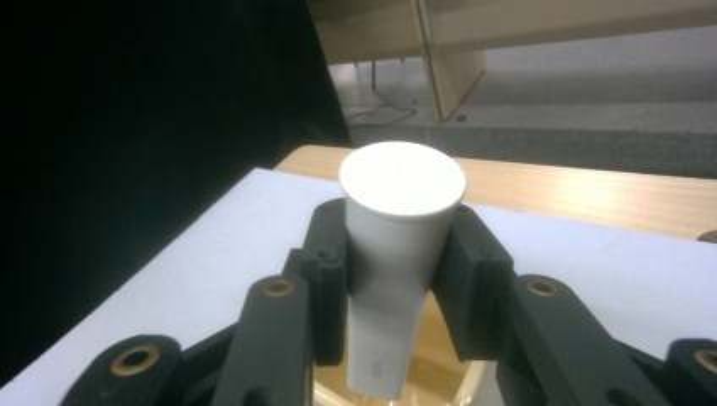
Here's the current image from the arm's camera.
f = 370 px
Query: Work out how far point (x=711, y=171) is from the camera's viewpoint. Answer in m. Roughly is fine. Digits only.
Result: 1.14
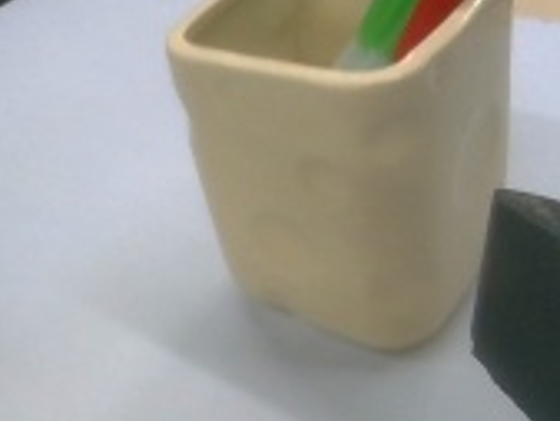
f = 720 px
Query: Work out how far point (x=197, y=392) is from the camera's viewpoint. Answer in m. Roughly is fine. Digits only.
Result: 0.25
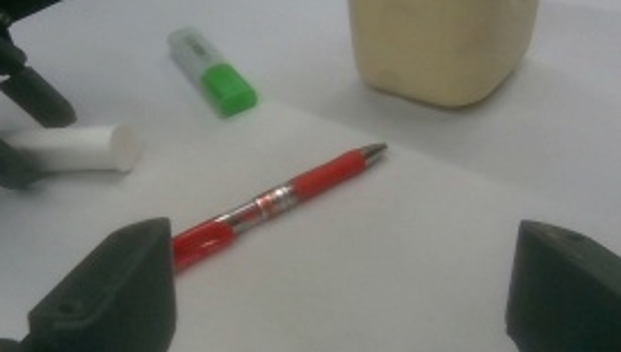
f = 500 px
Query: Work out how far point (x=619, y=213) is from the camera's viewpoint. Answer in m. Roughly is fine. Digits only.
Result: 0.21
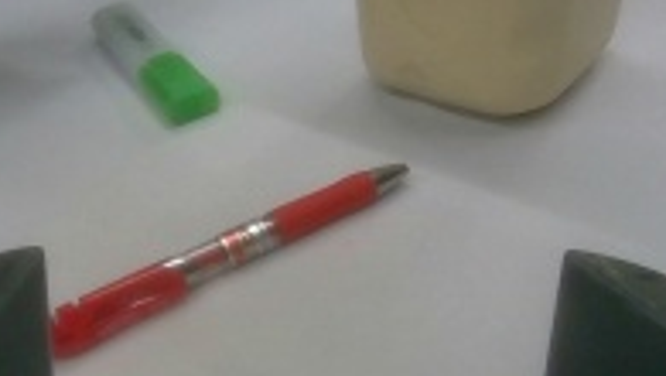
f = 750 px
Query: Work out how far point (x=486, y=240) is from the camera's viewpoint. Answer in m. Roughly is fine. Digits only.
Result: 0.25
